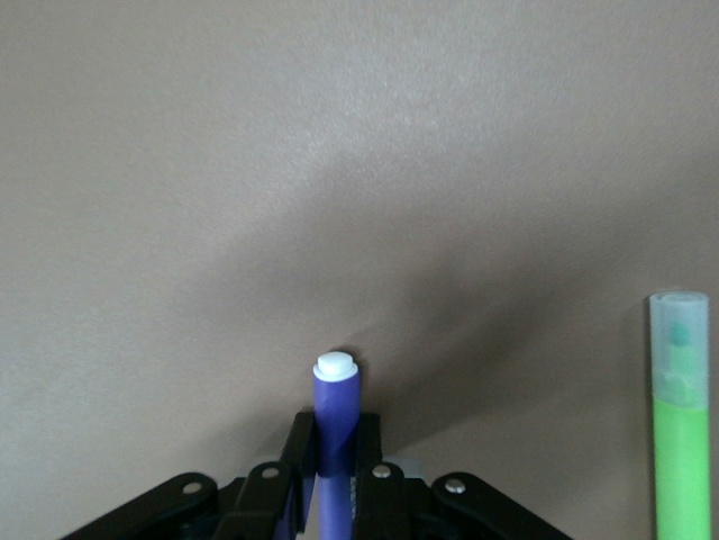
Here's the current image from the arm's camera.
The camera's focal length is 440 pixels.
How far apart are point [543, 190] and the purple pen seen at [336, 394] in real space, point to point? Roughly is fine.

0.10 m

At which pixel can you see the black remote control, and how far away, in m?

Not in frame

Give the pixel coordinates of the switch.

Not in frame

